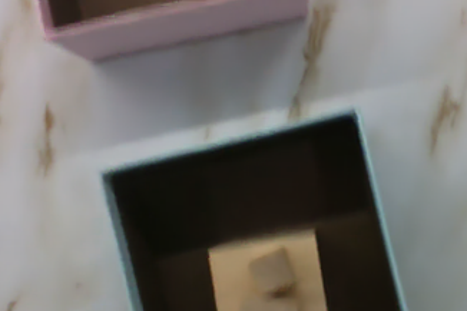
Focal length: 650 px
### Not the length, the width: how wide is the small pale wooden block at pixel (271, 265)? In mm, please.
20

